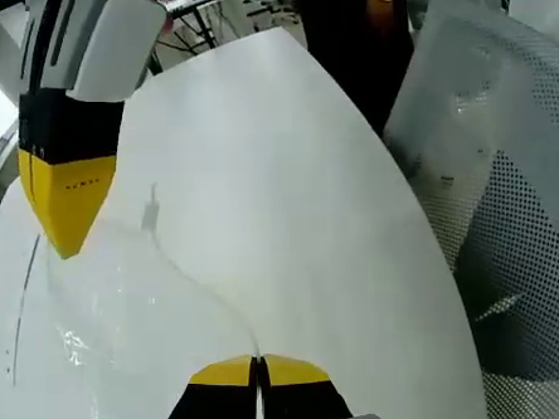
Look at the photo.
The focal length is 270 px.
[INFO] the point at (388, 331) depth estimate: 6.3 inches
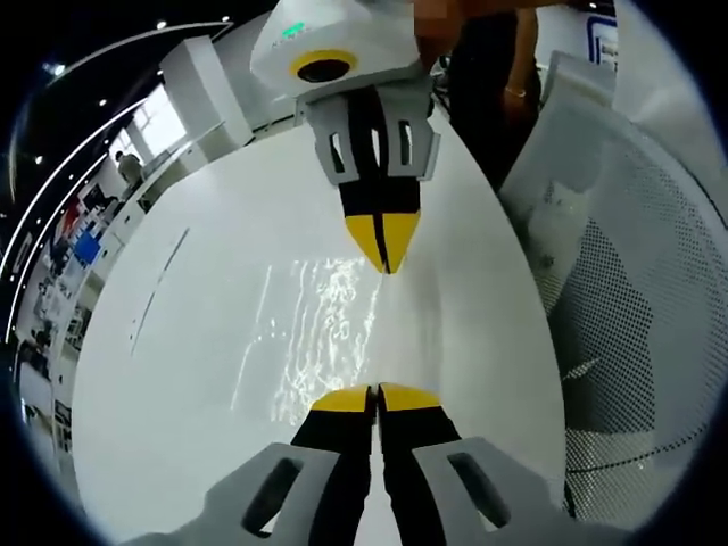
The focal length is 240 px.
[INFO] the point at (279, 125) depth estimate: 140.5 inches
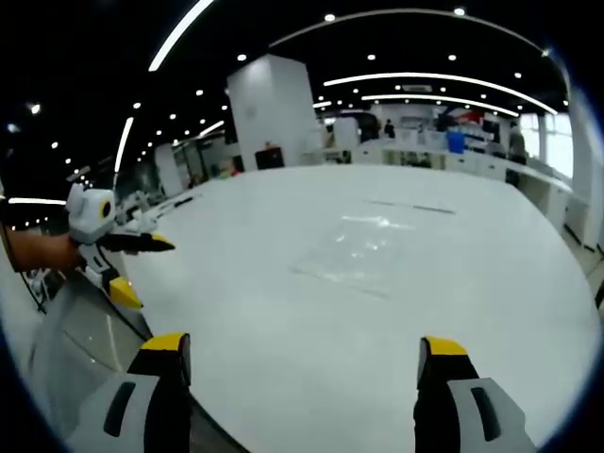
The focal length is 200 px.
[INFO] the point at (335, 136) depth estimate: 90.2 inches
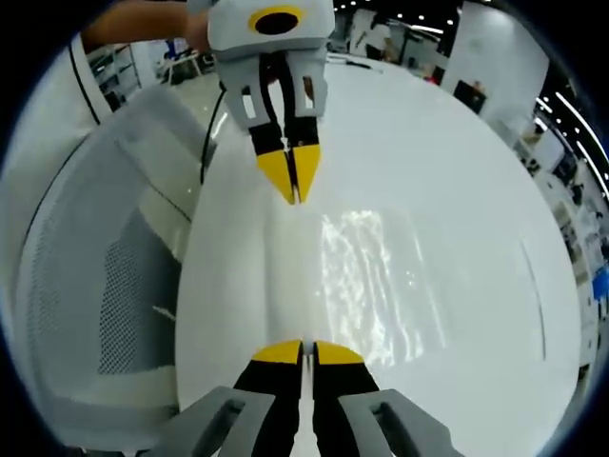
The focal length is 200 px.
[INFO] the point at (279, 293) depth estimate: 7.1 inches
